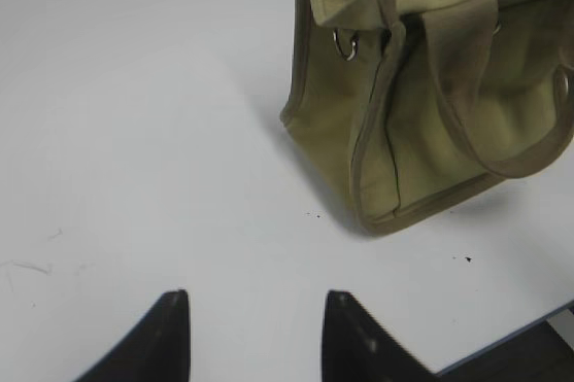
Give the sideways, vertical and forward/back distances from the fingertips to the bag located at (433,96).
(A) 113 millimetres to the right / 19 millimetres up / 219 millimetres forward (B) 113 millimetres to the left / 19 millimetres up / 219 millimetres forward
Answer: (A) 113 millimetres to the right / 19 millimetres up / 219 millimetres forward
